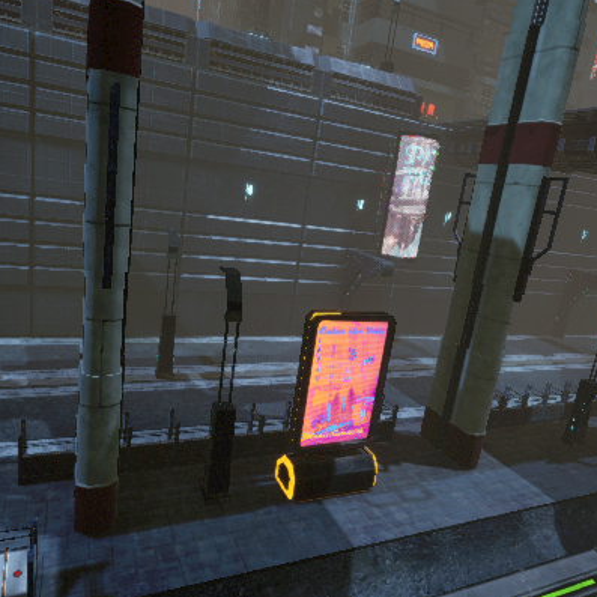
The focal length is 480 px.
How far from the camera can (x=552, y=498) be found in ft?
45.5

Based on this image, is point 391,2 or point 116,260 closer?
point 116,260

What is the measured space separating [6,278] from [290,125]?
549 inches

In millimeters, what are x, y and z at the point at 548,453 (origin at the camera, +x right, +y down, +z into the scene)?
(8691, 5396, 16595)

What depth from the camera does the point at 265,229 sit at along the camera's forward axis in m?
23.5

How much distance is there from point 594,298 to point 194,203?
1182 inches

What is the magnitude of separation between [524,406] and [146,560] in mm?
14654

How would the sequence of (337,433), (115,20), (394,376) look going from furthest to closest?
(394,376)
(337,433)
(115,20)

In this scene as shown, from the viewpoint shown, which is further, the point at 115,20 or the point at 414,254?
the point at 414,254

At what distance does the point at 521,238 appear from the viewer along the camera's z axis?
43.3 ft

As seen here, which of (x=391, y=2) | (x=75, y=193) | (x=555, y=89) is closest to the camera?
(x=555, y=89)

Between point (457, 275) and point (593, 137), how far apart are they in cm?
931

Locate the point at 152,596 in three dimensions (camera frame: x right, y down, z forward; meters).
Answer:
(-2.73, 5.59, 8.95)

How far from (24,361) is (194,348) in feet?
22.3

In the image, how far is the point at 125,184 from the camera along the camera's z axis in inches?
342

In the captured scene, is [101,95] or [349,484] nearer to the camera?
[101,95]

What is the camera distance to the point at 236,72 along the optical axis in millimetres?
21572

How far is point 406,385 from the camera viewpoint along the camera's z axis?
21050 millimetres

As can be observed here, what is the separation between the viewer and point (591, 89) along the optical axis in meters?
47.4

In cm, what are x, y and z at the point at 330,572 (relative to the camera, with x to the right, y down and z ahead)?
(70, 603, 1048)

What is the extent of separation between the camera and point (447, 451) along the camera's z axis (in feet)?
49.9

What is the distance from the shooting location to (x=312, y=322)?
1129 centimetres

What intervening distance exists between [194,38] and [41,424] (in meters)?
16.3
